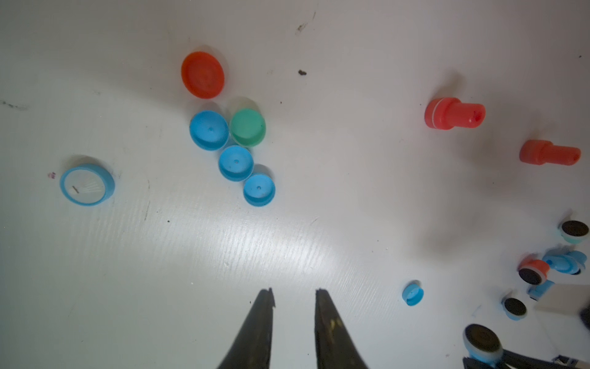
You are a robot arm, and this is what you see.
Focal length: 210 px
10 mm: is the red cap seen at 201,71 wider than that? Yes or no?
yes
52 mm: is the blue cap seen at 210,129 wider than that? Yes or no?
no
So how far away from us is the blue cap seen at 210,129 in this picture?
roughly 149 mm
